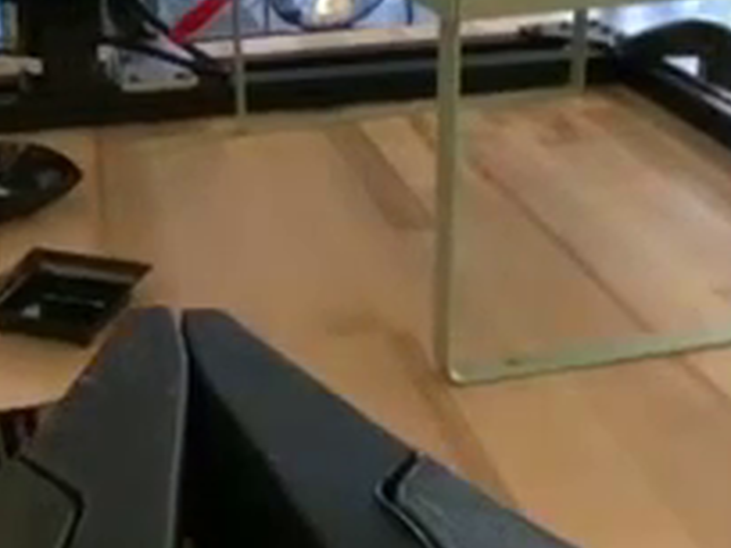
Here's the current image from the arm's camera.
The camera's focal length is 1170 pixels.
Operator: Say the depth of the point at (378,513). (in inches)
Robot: About 2.8 in.
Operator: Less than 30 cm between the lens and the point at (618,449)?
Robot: Nope.
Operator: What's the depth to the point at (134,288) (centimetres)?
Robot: About 52.2 cm.
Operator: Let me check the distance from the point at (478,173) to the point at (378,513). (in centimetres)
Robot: About 60.1 cm.
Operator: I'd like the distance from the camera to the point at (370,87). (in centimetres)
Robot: About 77.7 cm.
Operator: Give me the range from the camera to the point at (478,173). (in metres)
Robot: About 0.664 m.
